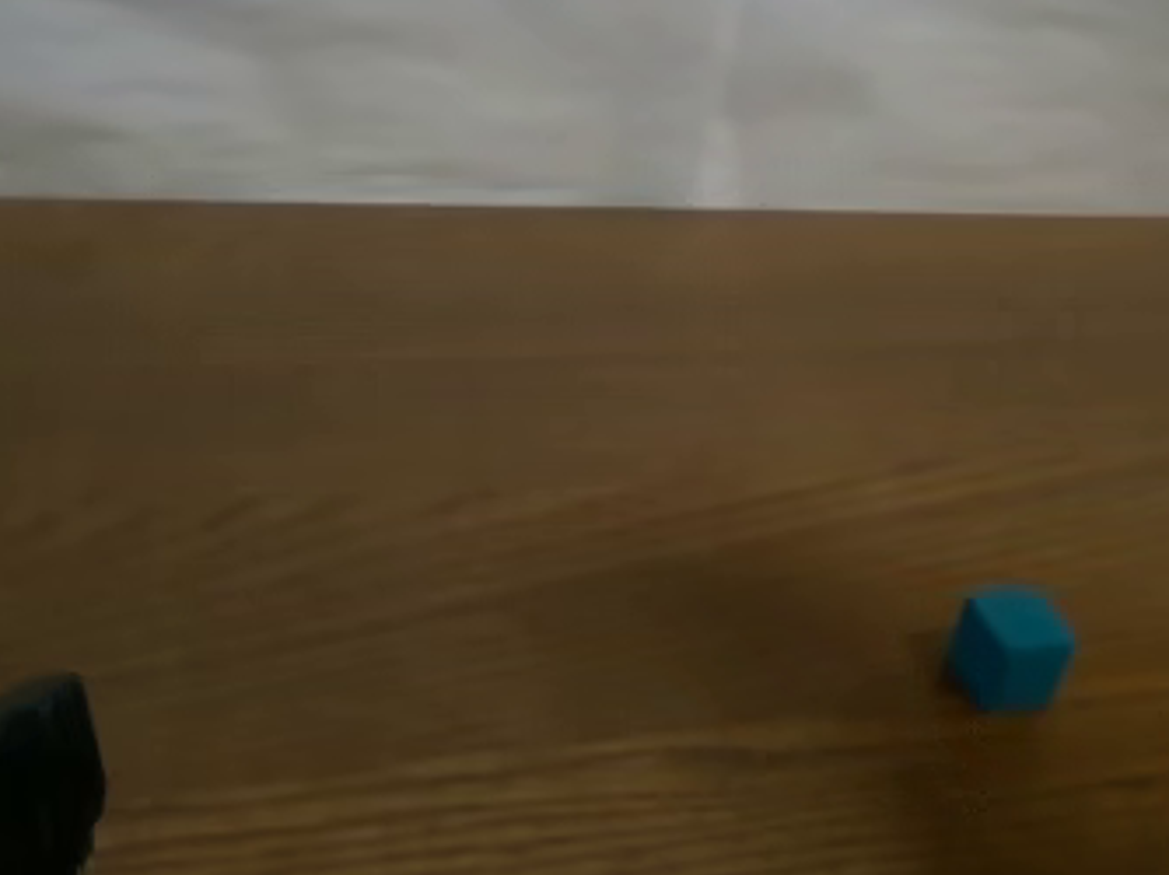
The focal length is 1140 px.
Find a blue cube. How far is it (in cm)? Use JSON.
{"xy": [1013, 645], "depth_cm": 35.0}
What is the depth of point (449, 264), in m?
0.584
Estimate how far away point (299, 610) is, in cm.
35.6
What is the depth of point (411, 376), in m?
0.486
